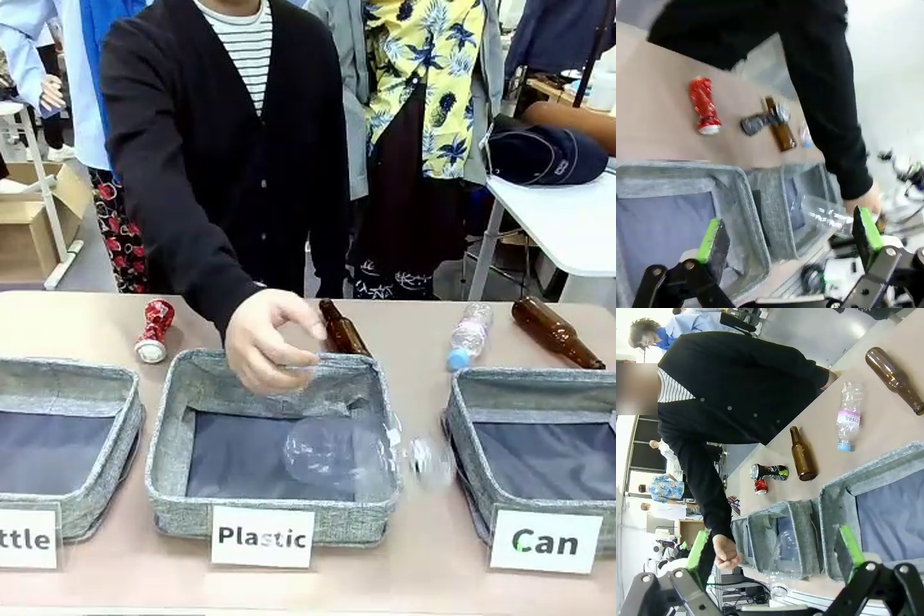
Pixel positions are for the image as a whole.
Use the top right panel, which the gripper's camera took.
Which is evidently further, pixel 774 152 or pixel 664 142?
pixel 774 152

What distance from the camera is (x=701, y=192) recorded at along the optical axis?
0.43 m

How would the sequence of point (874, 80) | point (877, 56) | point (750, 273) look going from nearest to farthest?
point (750, 273) → point (877, 56) → point (874, 80)

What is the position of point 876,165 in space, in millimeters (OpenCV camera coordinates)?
(1402, 154, 2864)

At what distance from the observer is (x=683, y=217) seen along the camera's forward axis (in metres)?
0.38

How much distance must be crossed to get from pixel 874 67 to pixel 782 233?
8.371 feet

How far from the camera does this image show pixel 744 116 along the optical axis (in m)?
0.65

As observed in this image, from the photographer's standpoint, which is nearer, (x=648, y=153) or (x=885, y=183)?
(x=648, y=153)

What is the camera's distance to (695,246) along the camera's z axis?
1.243ft

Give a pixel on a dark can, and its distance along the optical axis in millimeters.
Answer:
[764,120], 592 millimeters

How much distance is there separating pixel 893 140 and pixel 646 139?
2.97 m

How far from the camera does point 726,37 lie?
53.8 centimetres

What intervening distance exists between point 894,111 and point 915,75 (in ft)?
1.89

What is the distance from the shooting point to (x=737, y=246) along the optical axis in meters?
0.44

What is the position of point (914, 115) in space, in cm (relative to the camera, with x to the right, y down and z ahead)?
(183.4, -49.5, 254.6)

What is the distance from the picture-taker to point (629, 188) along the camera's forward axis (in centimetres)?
31.2

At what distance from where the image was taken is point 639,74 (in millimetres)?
394

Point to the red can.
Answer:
(704, 106)

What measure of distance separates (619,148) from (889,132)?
3019 mm
